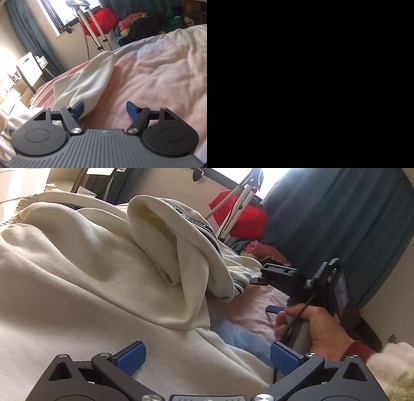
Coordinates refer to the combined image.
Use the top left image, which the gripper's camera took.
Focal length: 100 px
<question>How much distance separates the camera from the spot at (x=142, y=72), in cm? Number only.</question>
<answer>22.3</answer>
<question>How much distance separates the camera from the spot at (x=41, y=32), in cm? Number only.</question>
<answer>123.8</answer>
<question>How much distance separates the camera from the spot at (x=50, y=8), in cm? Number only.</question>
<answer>108.4</answer>
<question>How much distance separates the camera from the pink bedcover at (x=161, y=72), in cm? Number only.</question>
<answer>19.0</answer>
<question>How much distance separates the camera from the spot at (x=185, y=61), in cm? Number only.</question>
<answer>17.1</answer>
